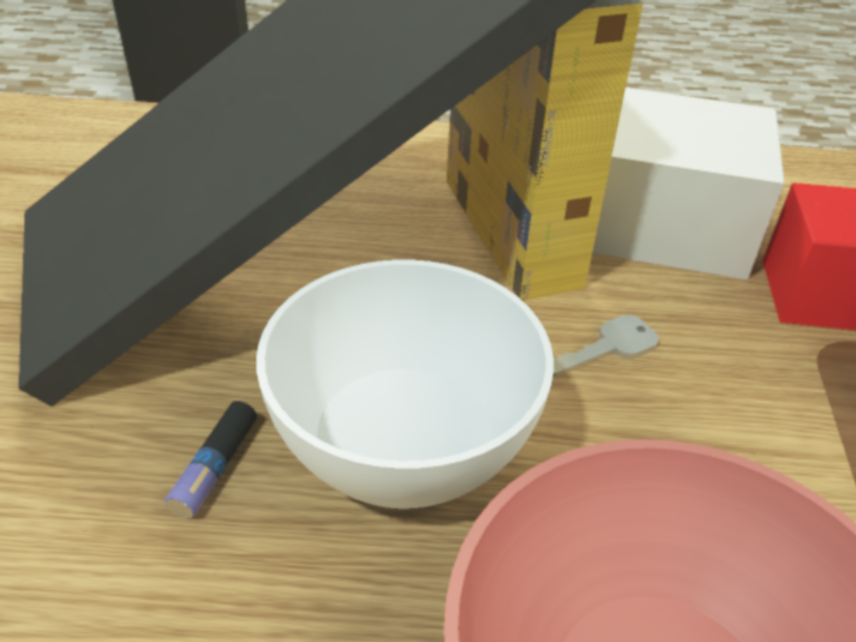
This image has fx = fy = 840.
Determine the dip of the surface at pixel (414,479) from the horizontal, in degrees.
Approx. 84 deg.

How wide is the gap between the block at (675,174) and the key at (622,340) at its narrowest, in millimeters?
Approx. 42 mm.

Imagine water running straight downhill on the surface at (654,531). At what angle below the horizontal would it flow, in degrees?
Approx. 46 deg.

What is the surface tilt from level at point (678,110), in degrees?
Approx. 0 deg.

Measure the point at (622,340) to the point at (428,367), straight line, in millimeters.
Approx. 80 mm.

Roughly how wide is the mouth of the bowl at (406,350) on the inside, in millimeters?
Approx. 88 mm.

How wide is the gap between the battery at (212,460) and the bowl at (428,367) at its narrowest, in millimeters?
Approx. 16 mm.

